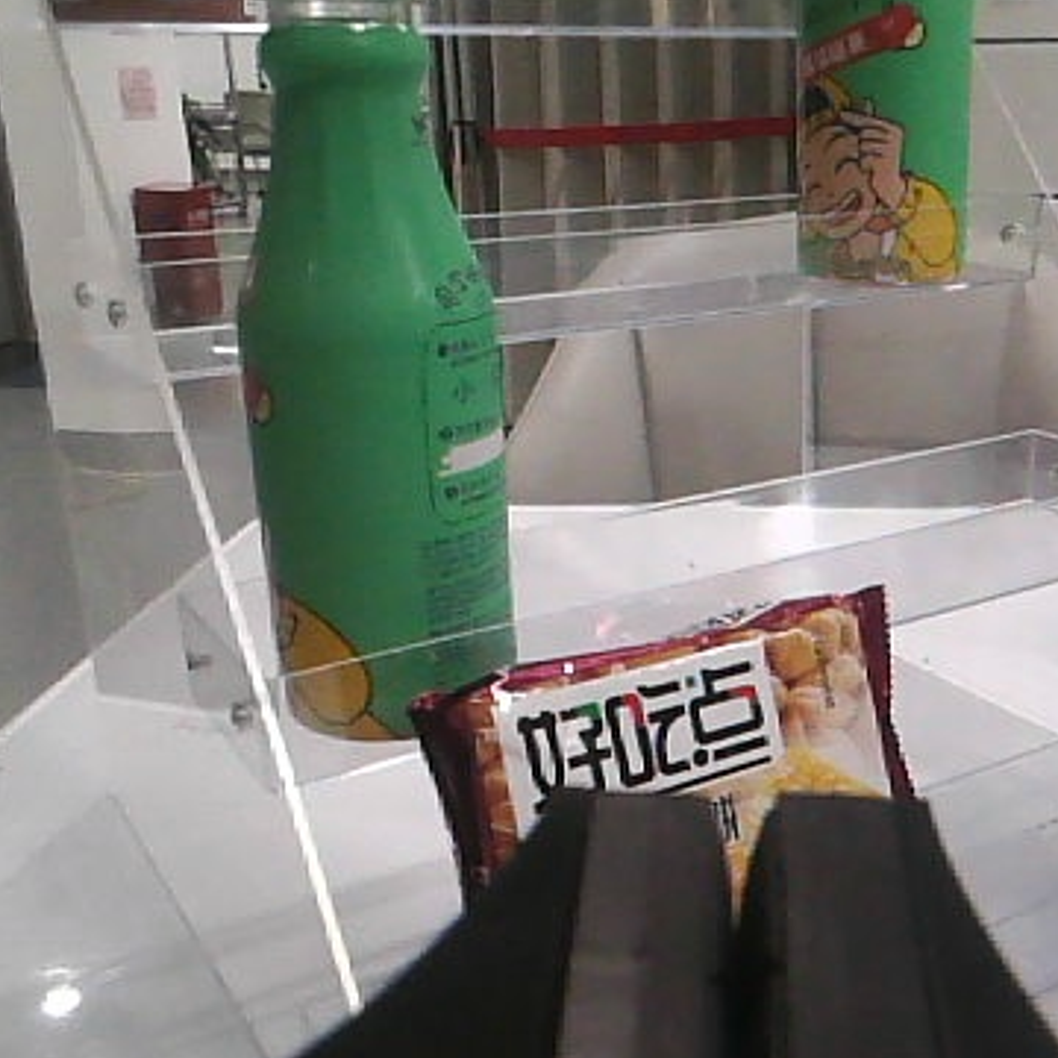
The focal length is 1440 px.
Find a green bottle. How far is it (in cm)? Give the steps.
Position in the image: (365, 310)
Endpoints: (242, 342), (491, 316)
Apparent size = √((491 − 242)² + (342 − 316)²) = 250 px
Real size ≈ 6.1 cm
Depth = focal length × real size / apparent size = 1440 × 6.1 / 250 = 35.1 cm
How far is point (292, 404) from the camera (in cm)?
35.7
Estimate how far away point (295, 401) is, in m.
0.36
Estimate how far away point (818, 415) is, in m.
1.12
